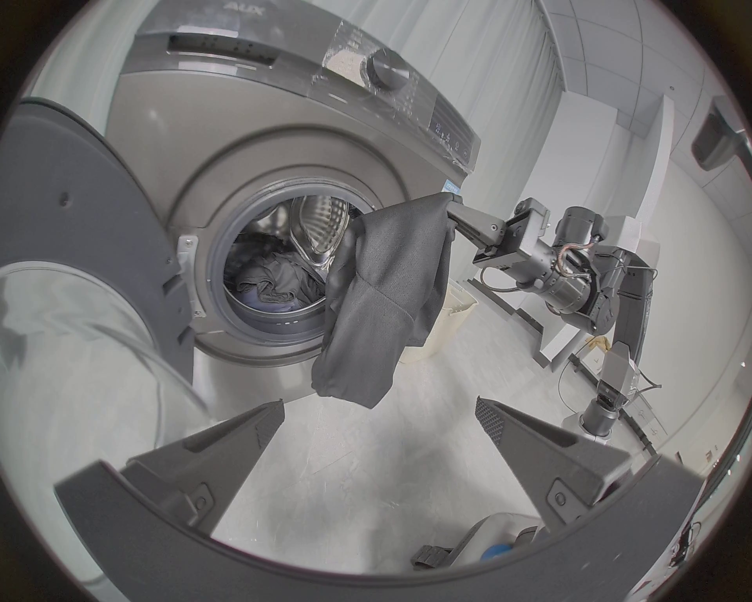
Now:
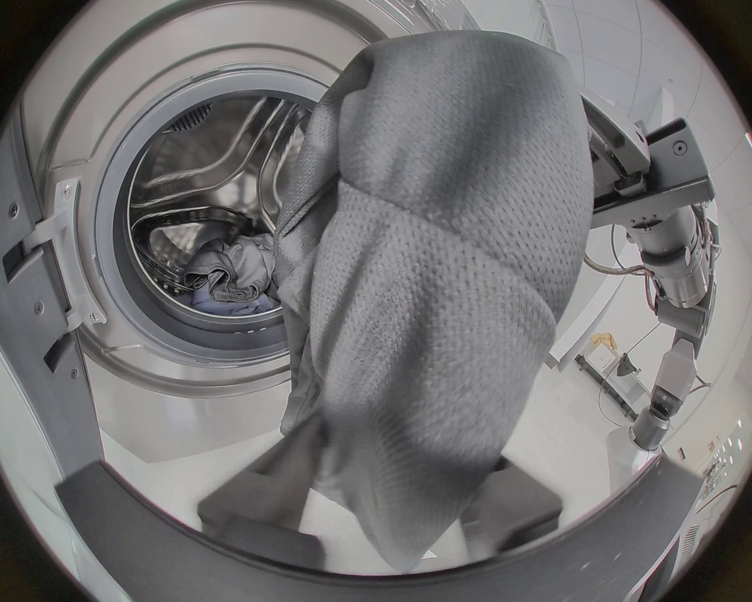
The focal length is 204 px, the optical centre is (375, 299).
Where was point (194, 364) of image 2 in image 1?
[255, 343]
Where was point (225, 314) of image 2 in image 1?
[271, 311]
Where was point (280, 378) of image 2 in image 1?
[306, 355]
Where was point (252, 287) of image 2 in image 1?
[290, 293]
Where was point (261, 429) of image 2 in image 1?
[286, 398]
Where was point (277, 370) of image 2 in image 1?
[306, 350]
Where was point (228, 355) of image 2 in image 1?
[277, 338]
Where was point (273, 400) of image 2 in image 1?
[301, 369]
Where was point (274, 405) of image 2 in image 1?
[302, 372]
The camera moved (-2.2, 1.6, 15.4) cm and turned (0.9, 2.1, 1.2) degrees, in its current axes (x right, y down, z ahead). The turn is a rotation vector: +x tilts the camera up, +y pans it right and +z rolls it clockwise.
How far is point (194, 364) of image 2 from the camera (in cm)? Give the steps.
Match in image 1: (255, 343)
Lens distortion: too large to triangulate
Estimated depth ~ 18.8 cm
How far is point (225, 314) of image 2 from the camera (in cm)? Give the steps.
Match in image 1: (271, 311)
Lens distortion: too large to triangulate
Estimated depth ~ 27.7 cm
